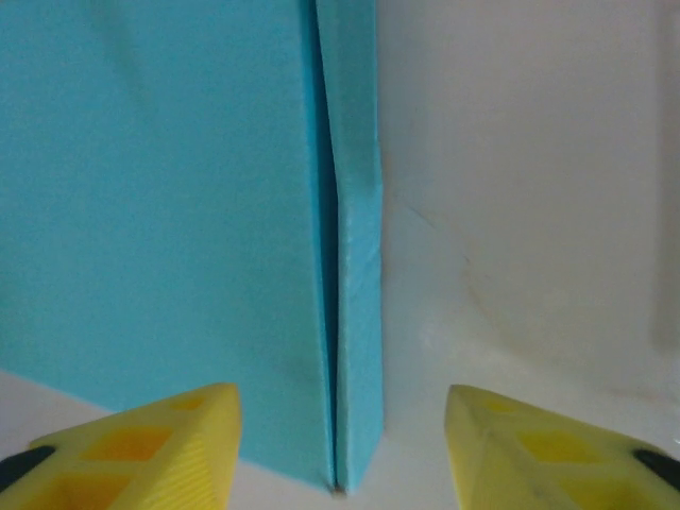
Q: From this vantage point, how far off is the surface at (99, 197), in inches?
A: 5.3 in.
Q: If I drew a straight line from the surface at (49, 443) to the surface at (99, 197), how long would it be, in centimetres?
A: 9.0 cm.
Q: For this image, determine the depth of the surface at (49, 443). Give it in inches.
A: 2.6 in.
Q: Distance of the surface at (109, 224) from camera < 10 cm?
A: No.
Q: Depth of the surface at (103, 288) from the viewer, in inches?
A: 5.7 in.
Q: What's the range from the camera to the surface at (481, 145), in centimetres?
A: 9.7 cm.
